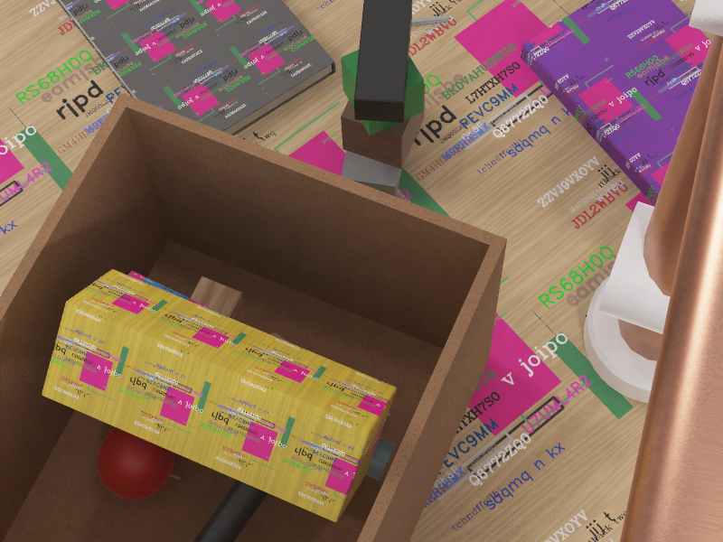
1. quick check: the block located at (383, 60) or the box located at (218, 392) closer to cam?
Looks like the box.
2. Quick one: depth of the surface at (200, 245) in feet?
About 4.1 ft from the camera.
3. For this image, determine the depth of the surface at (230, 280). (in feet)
About 4.1 ft from the camera.
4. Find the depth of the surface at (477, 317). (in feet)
Estimated at 3.3 ft.
